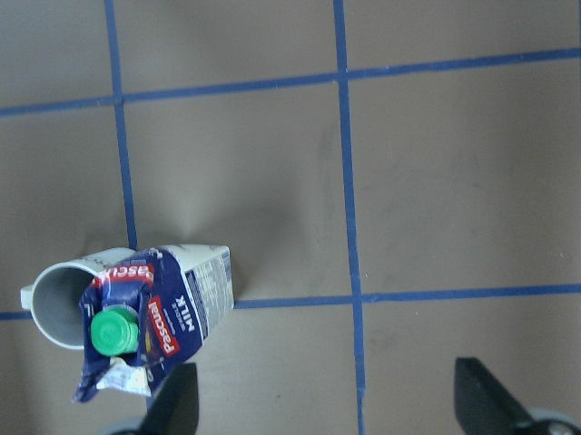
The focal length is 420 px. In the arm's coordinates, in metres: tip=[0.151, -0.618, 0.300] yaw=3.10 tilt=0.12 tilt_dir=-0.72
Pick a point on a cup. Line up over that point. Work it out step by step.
Cup: pixel (53, 296)
Spot straight below the gripper: (331, 260)
Gap right in the picture ≈ -0.272 m
Gap up in the picture ≈ -0.022 m
Picture right, in the arm's axes = (cos(yaw), sin(yaw)) = (cos(3.10), sin(3.10)) = (-0.999, 0.042)
Picture up, in the arm's axes = (-sin(yaw), cos(yaw)) = (-0.042, -0.999)
Move = gap right · picture right + gap up · picture up = -0.272 · (-0.999, 0.042) + (-0.022) · (-0.042, -0.999) = (0.273, 0.011) m
New position = tip + move = (0.151, -0.618) + (0.273, 0.011) = (0.424, -0.607) m
Length of the move = √(0.273² + 0.011²) = 0.273 m
Lined up before moving (within 0.02 m)? 0.273 ≥ 0.02, so no
